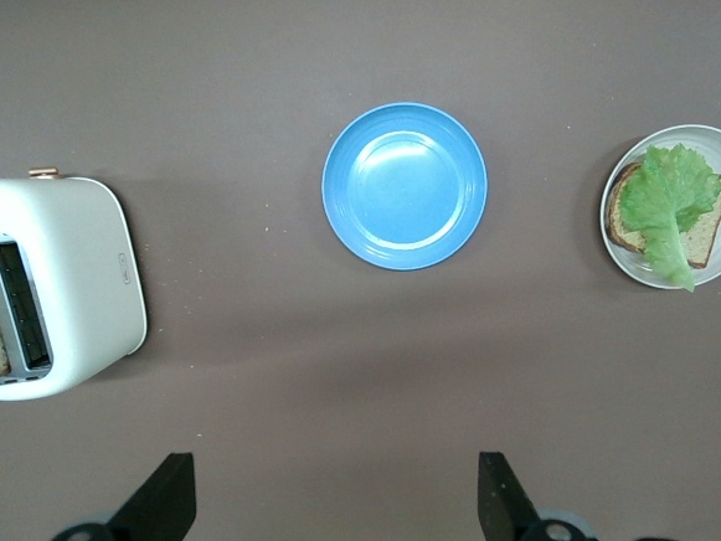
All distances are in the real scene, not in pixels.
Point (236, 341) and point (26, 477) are 37 cm apart.
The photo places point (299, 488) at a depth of 68 cm.
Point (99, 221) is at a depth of 55 cm.
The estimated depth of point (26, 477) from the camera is 69 cm.
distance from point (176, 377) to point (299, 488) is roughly 23 cm
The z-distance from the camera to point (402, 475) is 67 cm.
